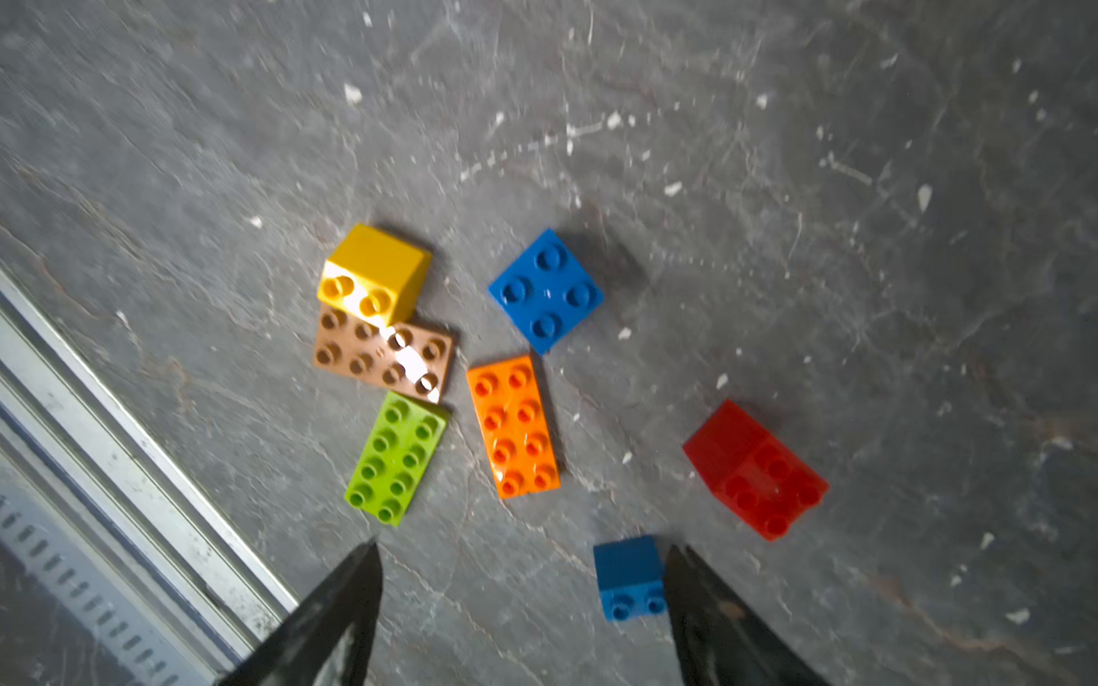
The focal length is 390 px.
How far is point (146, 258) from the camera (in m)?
0.192
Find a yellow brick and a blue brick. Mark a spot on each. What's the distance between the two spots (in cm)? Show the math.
Yellow brick: at (375, 270), depth ≈ 15.9 cm
Blue brick: at (546, 294), depth ≈ 14.2 cm
Difference in the image plane ≈ 7.1 cm
Depth difference = 15.9 - 14.2 = 1.7 cm
Straight-line distance = sqrt(difference in the image plane^2 + depth difference^2) = sqrt(7.1^2 + 1.7^2) = 7.3 cm
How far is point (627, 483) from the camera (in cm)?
19.7
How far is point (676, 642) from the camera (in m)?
0.087
